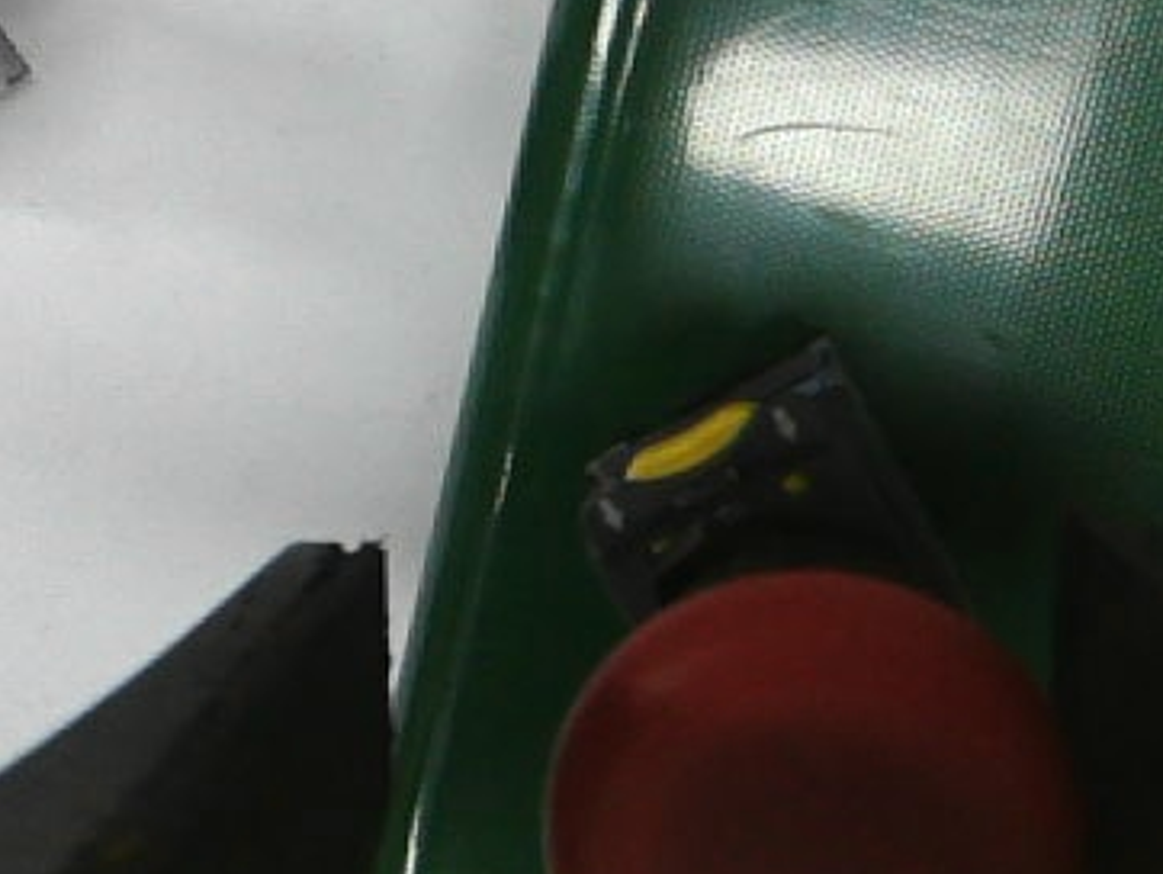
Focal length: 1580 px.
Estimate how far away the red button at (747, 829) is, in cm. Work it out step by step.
True size ≈ 3.8 cm
Opposite edges: (550, 829), (1077, 829)
Size in pixels = 1077 − 550 = 527 px
Distance = focal length × true size ÷ size in pixels = 1580 × 3.8 ÷ 527 = 11.4 cm
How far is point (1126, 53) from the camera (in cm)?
18.2
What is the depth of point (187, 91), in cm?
24.5
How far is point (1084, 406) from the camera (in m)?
0.188
